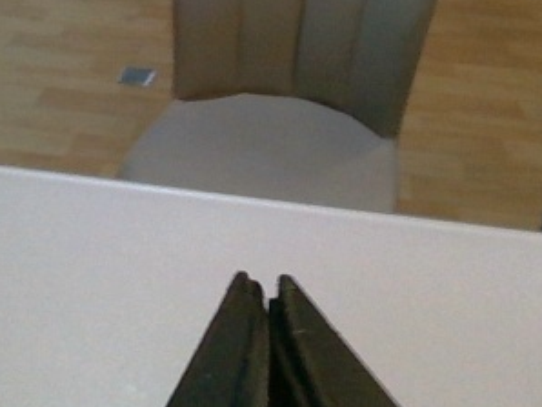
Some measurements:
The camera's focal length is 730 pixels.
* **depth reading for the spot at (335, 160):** 122 cm
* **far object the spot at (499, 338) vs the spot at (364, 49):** the spot at (364, 49)
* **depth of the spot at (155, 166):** 117 cm
